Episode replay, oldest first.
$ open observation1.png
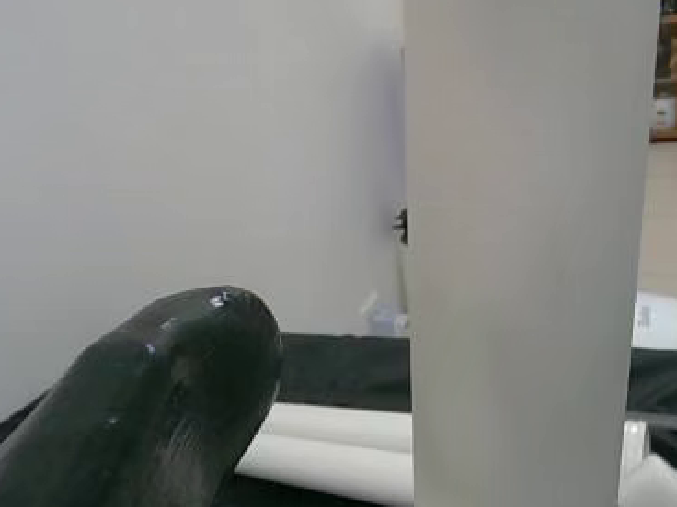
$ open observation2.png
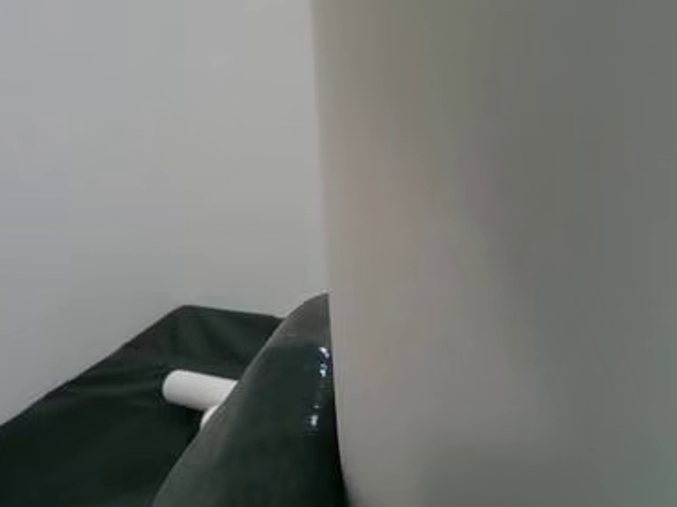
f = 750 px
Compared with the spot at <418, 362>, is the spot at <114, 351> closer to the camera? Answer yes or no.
no

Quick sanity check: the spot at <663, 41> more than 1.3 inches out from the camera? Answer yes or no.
yes

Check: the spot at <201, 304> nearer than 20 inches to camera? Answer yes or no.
no

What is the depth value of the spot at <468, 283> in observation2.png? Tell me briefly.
About 2.1 inches from the camera.

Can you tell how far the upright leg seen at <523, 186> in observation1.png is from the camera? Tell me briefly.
Roughly 3.6 inches from the viewpoint.

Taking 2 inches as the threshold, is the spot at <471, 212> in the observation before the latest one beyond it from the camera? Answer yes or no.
yes

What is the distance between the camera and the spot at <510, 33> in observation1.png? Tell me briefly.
Approximately 3.5 inches.

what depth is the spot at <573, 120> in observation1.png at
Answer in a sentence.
The depth is 3.5 inches.

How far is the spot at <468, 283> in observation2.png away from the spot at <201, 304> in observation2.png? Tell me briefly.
About 31.1 inches apart.

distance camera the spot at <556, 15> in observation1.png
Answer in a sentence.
The spot at <556, 15> in observation1.png sits about 3.3 inches away.

